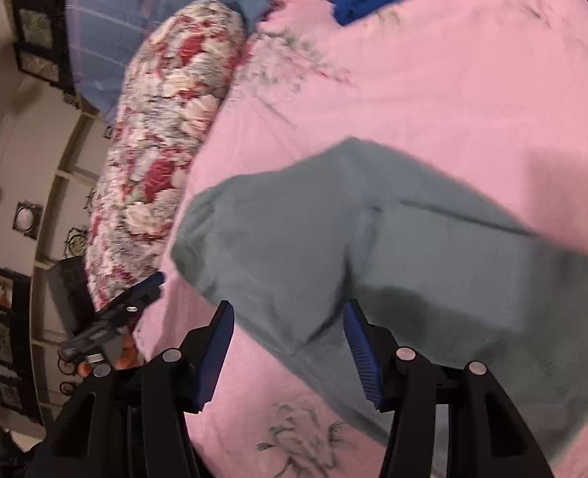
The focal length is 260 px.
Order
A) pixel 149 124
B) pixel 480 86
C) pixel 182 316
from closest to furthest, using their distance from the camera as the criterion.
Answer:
pixel 480 86
pixel 182 316
pixel 149 124

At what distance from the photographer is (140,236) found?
41.4cm

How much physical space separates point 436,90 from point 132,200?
0.49 m

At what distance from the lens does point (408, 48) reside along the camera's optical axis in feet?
0.57

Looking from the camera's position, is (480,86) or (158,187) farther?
(158,187)

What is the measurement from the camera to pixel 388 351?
0.08 m

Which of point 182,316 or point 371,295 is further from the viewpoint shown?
point 182,316

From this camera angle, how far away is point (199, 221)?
1.052 ft

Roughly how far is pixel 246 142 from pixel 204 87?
7.94 inches

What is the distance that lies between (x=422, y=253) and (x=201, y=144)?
44.5cm

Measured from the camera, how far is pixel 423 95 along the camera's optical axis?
0.16 m

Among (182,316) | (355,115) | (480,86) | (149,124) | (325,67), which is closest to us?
(480,86)

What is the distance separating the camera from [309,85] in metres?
0.26

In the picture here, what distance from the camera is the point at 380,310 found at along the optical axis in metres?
0.15

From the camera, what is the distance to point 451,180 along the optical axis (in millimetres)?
135

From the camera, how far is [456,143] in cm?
13.8

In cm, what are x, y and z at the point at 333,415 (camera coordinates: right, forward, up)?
(2.8, 14.3, -12.1)

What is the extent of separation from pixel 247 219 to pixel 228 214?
0.141ft

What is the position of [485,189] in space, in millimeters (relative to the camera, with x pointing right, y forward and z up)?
(115, 120, 30)

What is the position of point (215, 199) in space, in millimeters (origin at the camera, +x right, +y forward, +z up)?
(-100, 311, 51)

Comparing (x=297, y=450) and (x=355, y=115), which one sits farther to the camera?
(x=355, y=115)

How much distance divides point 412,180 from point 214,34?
49.7cm

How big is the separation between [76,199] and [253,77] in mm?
2250
